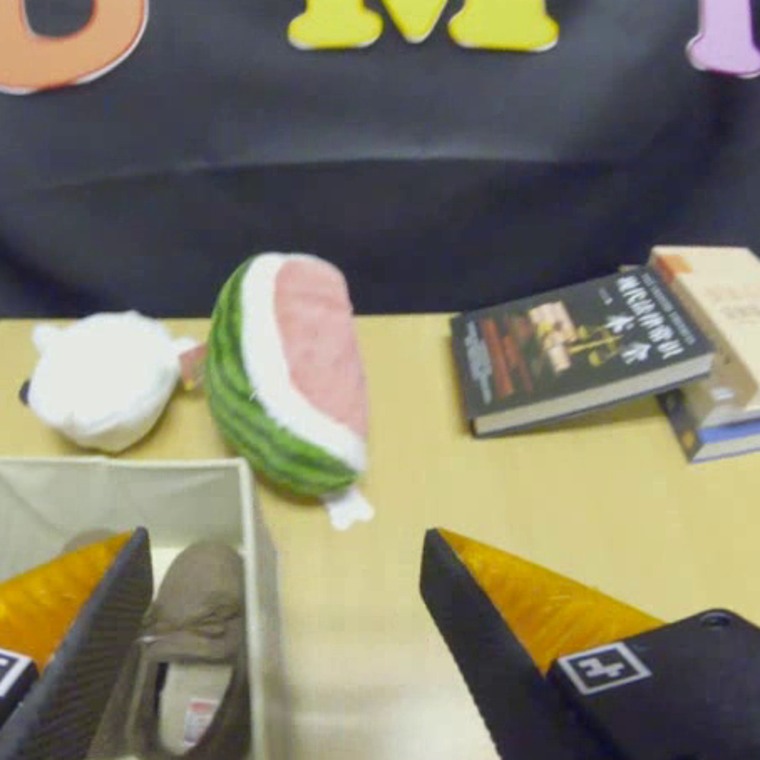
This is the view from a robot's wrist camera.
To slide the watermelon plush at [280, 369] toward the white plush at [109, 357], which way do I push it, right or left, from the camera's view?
Left.
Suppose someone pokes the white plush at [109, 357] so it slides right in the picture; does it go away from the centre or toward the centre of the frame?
Toward the centre.
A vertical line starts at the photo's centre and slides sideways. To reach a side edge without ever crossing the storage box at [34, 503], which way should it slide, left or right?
Right.
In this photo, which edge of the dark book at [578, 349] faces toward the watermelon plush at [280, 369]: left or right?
Left.
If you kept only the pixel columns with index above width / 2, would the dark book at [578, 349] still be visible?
Yes.
